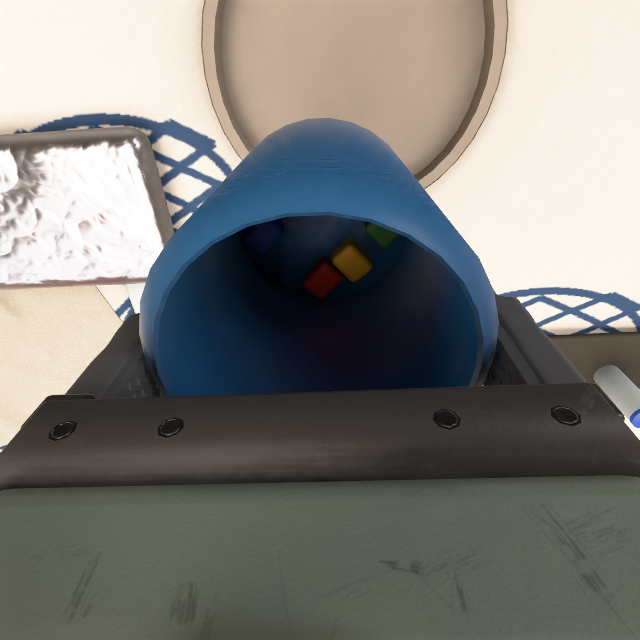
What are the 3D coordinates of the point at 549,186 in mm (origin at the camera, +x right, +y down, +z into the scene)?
(210, -122, 357)

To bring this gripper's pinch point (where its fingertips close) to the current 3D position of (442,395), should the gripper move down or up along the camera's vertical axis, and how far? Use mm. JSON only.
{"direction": "down", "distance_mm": 27}

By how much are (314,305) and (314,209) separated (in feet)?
0.498

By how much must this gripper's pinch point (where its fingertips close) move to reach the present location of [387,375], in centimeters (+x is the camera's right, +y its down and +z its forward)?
(2.8, 3.6, 0.5)

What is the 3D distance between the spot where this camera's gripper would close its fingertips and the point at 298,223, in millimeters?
71

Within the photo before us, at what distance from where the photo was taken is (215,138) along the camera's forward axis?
33.9 cm

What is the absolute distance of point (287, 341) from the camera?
0.201m

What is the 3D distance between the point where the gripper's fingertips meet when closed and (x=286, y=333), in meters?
0.050

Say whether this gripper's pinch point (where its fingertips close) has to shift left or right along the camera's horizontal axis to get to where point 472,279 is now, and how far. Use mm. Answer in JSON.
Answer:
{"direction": "right", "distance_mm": 37}

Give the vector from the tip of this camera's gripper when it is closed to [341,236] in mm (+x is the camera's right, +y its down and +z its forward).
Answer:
(12, -35, 60)

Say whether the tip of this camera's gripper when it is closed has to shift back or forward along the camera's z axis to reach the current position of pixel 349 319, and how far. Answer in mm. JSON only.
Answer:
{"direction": "forward", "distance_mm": 56}

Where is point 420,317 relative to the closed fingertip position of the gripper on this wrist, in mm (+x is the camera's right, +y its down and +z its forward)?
(44, 11, 10)

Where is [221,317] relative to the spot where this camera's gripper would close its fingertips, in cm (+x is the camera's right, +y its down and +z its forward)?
(-4.5, 1.1, 1.1)

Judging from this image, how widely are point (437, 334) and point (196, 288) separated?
9.7cm

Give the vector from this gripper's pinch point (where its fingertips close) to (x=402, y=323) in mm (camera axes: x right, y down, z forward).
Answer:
(38, 14, 22)

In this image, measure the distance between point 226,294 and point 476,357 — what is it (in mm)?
117

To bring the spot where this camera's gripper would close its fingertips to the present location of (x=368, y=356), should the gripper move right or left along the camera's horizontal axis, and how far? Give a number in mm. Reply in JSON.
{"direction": "right", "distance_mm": 22}

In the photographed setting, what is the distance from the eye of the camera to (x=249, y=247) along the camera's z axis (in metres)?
0.228

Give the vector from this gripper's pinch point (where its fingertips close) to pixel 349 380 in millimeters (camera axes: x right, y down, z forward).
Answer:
(13, 40, 14)

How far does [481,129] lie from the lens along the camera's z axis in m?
0.333
